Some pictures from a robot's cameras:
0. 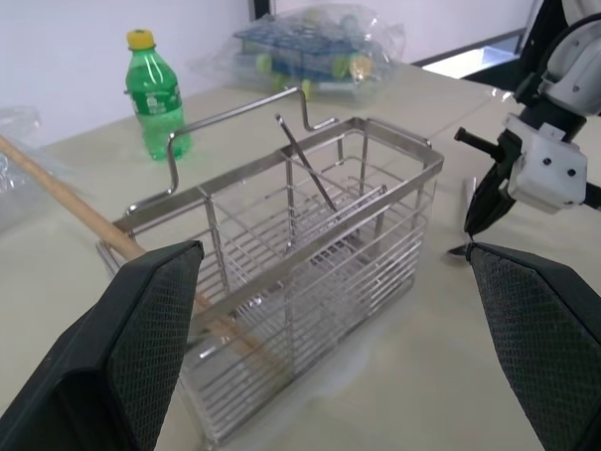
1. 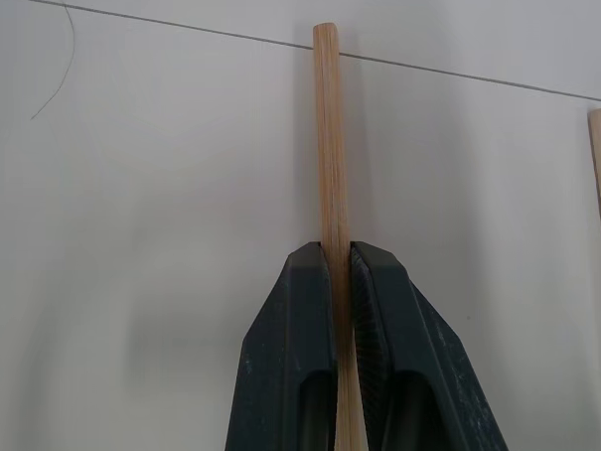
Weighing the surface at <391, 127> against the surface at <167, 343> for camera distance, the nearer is the surface at <167, 343>.
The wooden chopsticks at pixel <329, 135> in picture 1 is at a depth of 0.105m.
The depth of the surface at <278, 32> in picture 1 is 0.122m.
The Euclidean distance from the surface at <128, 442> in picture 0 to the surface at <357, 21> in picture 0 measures 0.763m.
